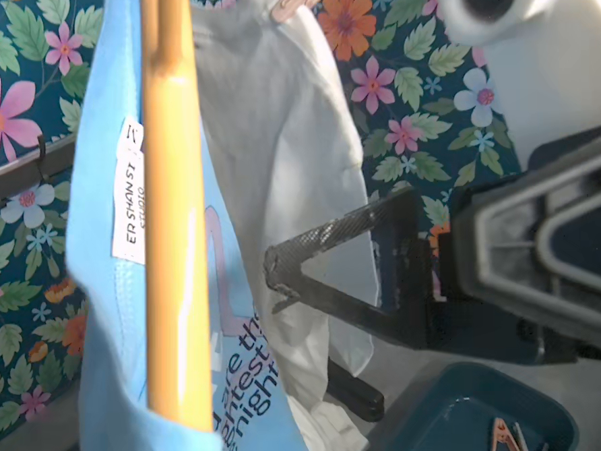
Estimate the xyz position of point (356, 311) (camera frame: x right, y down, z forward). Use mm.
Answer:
(22, 36, 204)

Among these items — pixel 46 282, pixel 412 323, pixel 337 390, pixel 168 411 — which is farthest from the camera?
pixel 337 390

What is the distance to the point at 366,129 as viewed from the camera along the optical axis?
3.076 feet

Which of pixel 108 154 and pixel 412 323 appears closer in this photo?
pixel 108 154

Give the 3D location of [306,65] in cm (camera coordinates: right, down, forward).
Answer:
(0.0, -11.7, 37.7)

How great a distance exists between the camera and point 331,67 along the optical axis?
37.9 centimetres

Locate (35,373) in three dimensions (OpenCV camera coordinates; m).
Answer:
(-0.455, 0.239, 0.685)

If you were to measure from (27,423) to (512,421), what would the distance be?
773mm

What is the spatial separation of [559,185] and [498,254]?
0.061 ft

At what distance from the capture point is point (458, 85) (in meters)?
0.82

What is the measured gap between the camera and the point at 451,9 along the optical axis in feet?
0.62

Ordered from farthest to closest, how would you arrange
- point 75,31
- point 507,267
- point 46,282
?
point 46,282 → point 75,31 → point 507,267

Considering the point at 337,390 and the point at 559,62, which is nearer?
the point at 559,62

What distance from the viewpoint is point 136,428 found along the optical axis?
0.07m

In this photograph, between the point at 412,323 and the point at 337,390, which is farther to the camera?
the point at 337,390

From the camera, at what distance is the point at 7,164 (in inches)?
21.82

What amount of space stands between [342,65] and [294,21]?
55.5 centimetres

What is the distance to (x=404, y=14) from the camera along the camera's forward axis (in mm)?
811

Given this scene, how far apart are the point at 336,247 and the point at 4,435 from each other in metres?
0.76

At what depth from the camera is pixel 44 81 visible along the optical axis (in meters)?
0.57

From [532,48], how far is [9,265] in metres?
0.67

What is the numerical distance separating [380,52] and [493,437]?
1.954ft

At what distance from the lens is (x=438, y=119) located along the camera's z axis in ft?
2.81
